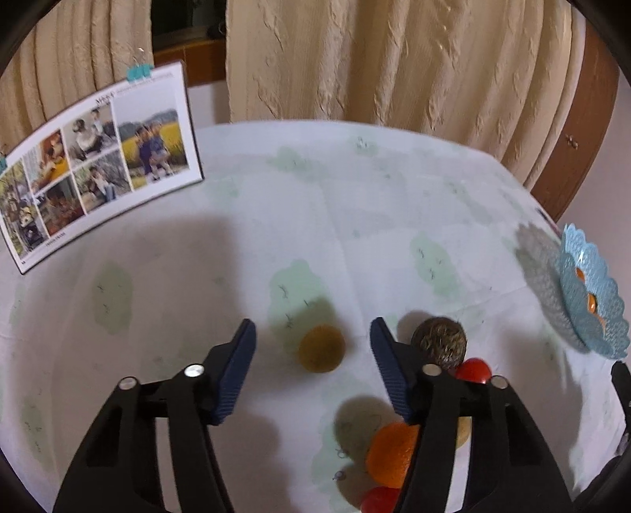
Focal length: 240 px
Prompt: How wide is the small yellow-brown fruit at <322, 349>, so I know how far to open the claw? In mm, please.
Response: 26 mm

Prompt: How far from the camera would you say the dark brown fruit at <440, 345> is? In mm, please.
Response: 129 mm

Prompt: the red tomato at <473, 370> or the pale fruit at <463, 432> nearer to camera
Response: the pale fruit

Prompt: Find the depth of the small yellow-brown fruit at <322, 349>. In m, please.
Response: 0.124 m

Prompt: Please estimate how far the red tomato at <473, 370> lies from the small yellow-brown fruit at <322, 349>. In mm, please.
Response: 99 mm

